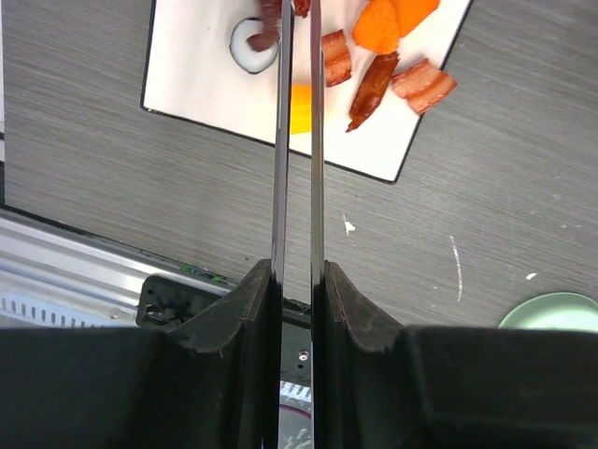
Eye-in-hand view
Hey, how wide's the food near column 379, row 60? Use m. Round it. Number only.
0.02
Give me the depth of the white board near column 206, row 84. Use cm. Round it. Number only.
28
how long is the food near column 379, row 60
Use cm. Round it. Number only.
6
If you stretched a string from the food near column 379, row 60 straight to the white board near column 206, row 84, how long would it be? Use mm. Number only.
130
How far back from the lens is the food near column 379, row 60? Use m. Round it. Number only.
0.26
